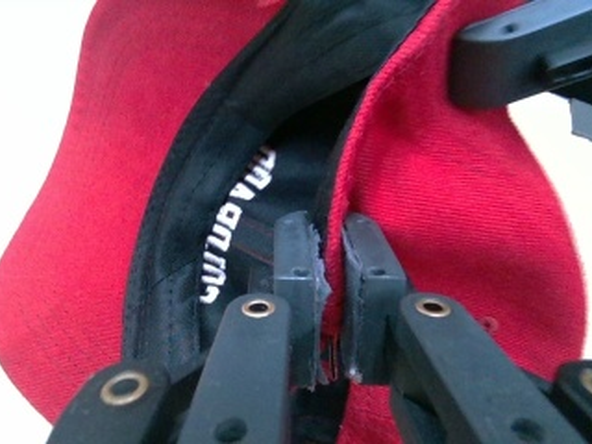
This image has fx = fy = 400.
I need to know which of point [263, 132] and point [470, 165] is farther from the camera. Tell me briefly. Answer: Point [263, 132] is the more distant one.
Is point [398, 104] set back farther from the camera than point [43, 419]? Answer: No
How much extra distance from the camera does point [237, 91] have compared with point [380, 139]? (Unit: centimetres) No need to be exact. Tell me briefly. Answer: Roughly 3 centimetres farther from the camera.
